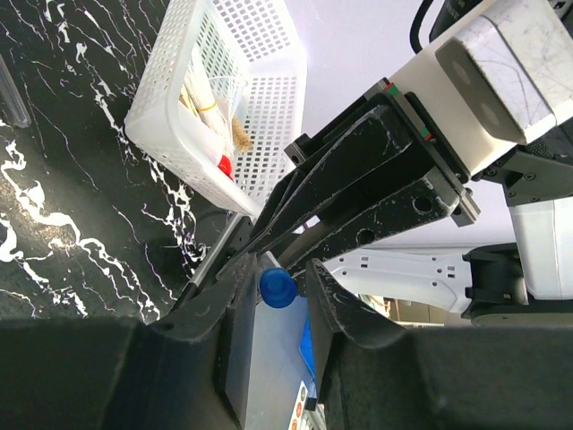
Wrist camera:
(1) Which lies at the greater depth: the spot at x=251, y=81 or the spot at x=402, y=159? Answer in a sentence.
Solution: When the spot at x=251, y=81 and the spot at x=402, y=159 are compared by camera distance, the farther is the spot at x=251, y=81.
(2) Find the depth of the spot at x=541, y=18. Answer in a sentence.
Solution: The spot at x=541, y=18 has a depth from the camera of 3.9 in.
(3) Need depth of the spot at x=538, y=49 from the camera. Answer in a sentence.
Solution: Relative to the camera, the spot at x=538, y=49 sits at a depth of 4.0 in.
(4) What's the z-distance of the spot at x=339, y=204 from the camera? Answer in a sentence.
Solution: As far as I can tell, the spot at x=339, y=204 is 7.4 in from the camera.
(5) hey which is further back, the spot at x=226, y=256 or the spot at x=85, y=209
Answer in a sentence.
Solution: Measured from the camera, the farther of the spot at x=226, y=256 and the spot at x=85, y=209 is the spot at x=226, y=256.
